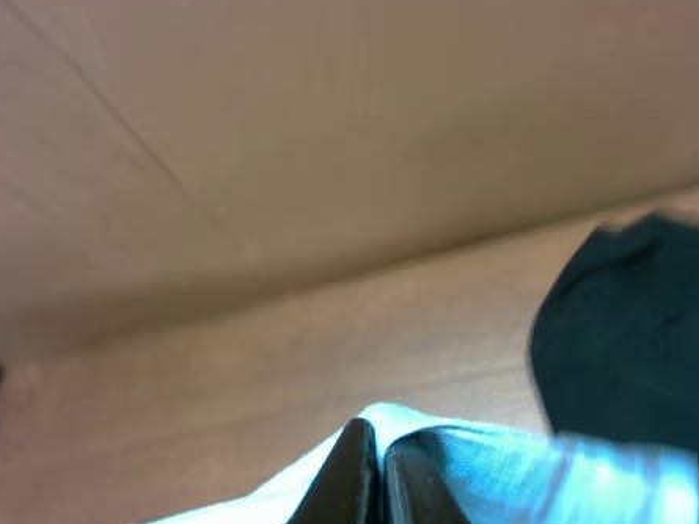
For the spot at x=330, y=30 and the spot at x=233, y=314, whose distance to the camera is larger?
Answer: spot at x=233, y=314
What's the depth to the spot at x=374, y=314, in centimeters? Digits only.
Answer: 65.1
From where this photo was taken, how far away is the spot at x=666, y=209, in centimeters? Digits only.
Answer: 58.4
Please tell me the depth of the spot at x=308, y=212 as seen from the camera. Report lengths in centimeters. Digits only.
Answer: 56.6
